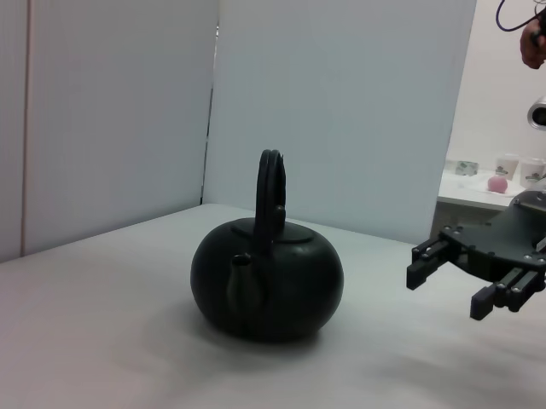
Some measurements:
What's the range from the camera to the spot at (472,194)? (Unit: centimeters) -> 190.1 cm
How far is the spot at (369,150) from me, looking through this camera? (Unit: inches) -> 32.6 in
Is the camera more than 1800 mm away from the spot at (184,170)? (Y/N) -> N
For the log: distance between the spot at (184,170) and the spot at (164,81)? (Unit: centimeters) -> 16.2 cm
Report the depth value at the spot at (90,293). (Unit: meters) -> 0.491 m
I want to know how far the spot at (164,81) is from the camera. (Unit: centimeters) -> 75.1 cm
